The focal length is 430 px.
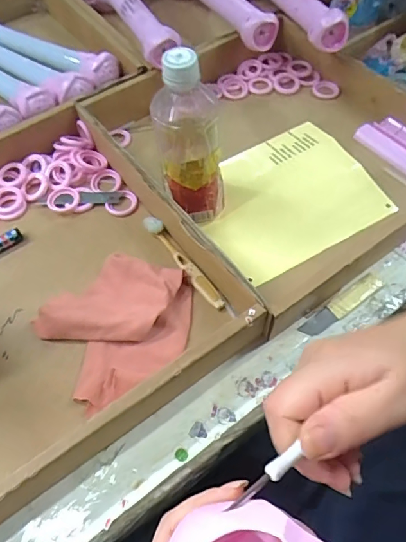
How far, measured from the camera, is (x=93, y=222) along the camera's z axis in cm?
49.5

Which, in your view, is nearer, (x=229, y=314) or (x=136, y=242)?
(x=229, y=314)

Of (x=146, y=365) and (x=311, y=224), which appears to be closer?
(x=146, y=365)

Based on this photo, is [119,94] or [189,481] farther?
[119,94]

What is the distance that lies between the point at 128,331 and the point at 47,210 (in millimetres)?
195

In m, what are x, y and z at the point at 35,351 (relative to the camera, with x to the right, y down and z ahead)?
(-0.164, 0.078, 0.417)

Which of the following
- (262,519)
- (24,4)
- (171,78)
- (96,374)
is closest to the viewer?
(262,519)

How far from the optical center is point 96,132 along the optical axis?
0.520 metres

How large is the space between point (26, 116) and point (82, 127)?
0.263 feet

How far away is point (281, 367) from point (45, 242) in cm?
29.4

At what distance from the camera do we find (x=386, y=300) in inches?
17.26

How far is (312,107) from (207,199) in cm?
25.3

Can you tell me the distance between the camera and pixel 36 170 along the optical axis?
1.772ft

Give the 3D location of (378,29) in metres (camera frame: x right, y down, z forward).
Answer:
(0.250, -0.343, 0.608)

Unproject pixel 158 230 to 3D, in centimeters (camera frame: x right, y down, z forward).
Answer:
(-4.9, -4.5, 47.8)

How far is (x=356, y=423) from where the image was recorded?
19.5 centimetres

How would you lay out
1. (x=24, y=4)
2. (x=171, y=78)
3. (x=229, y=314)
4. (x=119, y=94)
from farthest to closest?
(x=24, y=4), (x=119, y=94), (x=229, y=314), (x=171, y=78)

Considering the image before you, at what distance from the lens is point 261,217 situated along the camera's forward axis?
19.84 inches

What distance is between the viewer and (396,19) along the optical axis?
2.166 ft

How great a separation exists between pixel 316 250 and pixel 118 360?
268 mm

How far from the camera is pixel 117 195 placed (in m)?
0.513

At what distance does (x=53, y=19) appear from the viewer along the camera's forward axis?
2.364 feet

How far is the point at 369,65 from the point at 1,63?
533 millimetres
